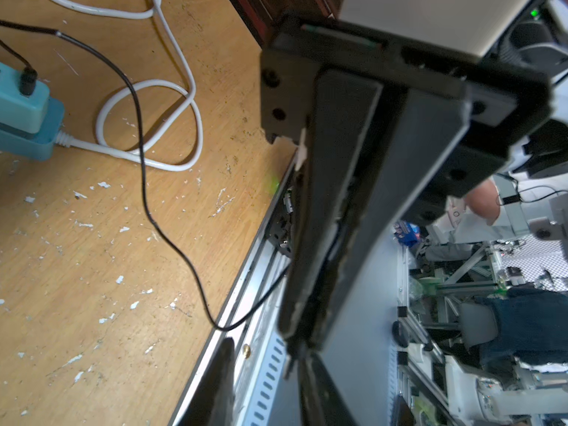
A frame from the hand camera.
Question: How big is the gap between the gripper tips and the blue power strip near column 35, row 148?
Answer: 250 millimetres away.

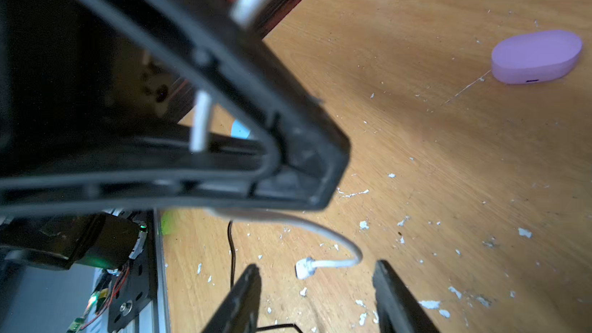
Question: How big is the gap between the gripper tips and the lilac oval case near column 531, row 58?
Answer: 248 millimetres away.

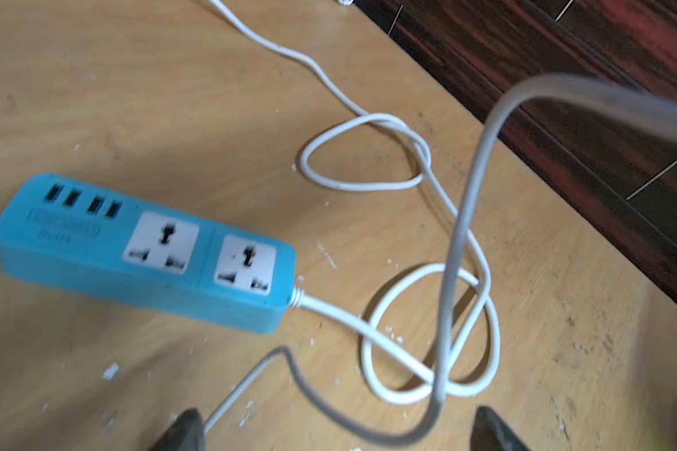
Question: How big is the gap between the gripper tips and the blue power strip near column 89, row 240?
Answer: 173 millimetres away.

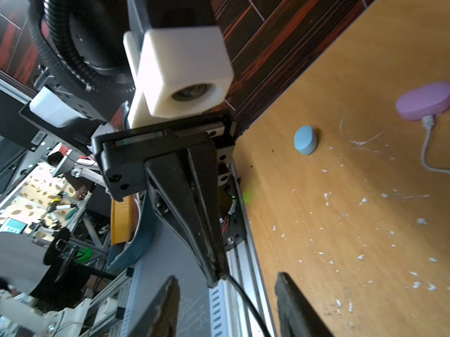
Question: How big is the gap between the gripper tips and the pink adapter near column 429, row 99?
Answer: 368 millimetres away.

